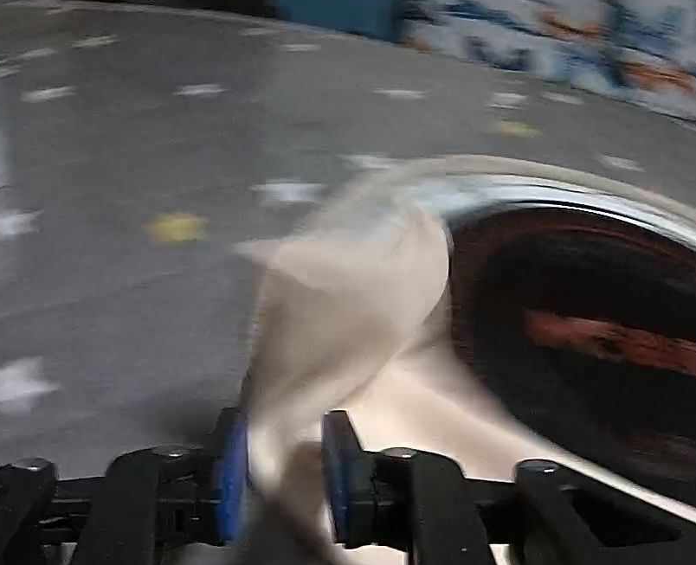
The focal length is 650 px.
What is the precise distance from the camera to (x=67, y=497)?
86 millimetres

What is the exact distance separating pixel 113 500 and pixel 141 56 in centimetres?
42.0

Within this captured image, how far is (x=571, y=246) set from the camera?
310mm

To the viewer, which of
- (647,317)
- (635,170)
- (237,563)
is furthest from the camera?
(635,170)

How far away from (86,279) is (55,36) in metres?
0.34

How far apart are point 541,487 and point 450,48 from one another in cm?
164.5

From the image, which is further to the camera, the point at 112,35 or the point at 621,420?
the point at 112,35

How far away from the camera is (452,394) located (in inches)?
8.58

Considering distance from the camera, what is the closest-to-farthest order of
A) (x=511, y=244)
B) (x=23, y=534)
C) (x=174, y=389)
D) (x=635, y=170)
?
(x=23, y=534) < (x=174, y=389) < (x=511, y=244) < (x=635, y=170)

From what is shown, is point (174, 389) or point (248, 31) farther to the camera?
point (248, 31)

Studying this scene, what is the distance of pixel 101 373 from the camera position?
0.20m

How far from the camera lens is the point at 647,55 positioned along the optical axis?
1669 mm

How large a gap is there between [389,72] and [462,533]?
438 millimetres

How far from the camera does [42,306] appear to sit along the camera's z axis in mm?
214

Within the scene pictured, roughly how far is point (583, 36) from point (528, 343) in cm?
171.5

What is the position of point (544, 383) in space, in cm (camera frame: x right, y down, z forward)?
(7.3, 3.7, 22.8)

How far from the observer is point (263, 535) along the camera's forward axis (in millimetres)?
159

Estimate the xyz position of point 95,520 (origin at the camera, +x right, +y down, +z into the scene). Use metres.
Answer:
(-0.032, 0.032, 0.076)

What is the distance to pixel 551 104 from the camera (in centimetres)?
47.3

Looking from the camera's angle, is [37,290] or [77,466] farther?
[37,290]

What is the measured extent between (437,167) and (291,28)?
0.26 m

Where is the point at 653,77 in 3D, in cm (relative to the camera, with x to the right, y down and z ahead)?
(90.8, -58.9, 167.4)

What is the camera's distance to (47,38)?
45.7 cm
